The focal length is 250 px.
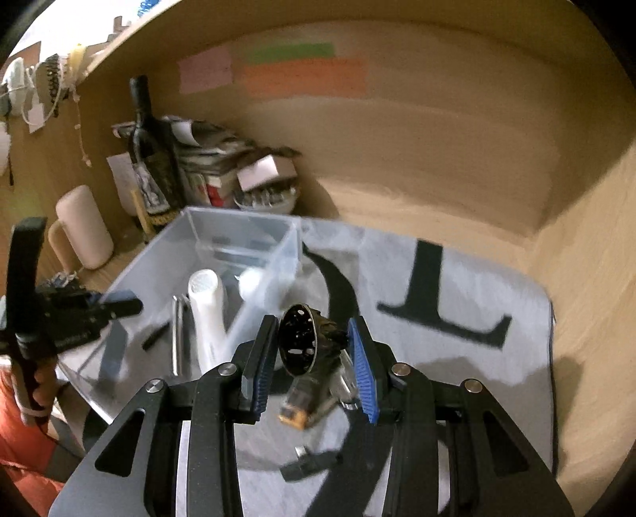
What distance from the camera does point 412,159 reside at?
1.063ft

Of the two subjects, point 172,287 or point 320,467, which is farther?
point 172,287

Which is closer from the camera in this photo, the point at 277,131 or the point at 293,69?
the point at 293,69

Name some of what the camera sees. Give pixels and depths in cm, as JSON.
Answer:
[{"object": "black-and-gold watch", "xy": [300, 344], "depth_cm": 11.6}, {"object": "grey mat", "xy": [477, 358], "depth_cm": 20.3}]

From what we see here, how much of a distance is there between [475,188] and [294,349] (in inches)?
14.01

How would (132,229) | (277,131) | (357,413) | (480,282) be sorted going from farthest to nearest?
1. (132,229)
2. (277,131)
3. (480,282)
4. (357,413)

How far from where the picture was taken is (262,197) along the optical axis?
368 millimetres

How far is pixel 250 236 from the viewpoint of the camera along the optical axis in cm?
29.8

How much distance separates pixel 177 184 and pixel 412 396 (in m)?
0.40

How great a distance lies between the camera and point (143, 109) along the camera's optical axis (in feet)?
0.79

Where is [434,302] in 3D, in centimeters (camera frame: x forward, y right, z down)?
(26.4, 14.6, 4.7)

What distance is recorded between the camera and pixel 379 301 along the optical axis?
0.892 feet

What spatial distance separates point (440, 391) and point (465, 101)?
35.4cm

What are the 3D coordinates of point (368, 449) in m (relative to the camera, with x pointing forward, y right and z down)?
(0.153, 0.046, 0.150)

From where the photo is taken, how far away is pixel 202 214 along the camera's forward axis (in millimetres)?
293

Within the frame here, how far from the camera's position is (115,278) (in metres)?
0.32

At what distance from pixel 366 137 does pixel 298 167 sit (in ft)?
0.43

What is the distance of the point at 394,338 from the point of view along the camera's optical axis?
0.772ft
